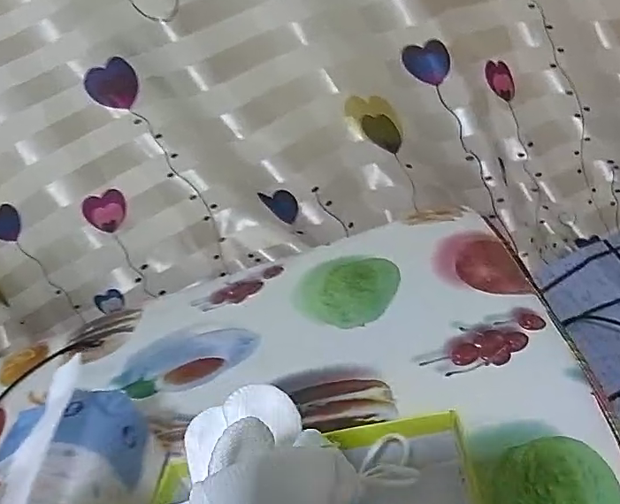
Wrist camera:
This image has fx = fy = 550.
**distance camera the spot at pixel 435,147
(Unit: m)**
0.576 m

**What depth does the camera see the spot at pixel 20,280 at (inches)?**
23.6 in

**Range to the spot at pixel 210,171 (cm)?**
61.0 cm

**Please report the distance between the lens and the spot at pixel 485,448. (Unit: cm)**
25.0 cm

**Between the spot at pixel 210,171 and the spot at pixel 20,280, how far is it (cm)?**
26.6 cm

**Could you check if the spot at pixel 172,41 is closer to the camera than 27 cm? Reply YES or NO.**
NO

